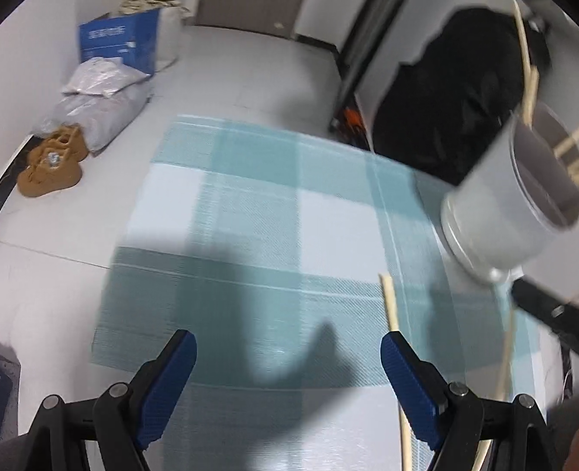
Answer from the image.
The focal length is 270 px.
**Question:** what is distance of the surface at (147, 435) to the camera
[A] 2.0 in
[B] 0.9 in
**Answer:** A

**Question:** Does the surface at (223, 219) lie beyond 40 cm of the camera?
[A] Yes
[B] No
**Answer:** B

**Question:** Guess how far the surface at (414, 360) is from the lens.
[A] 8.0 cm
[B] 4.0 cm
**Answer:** A

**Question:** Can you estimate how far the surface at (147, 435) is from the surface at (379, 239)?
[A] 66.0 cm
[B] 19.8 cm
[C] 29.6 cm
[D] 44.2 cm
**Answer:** B

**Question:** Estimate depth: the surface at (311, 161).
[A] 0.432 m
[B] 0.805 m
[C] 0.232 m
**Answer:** C

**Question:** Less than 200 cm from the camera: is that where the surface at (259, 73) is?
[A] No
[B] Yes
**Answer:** B

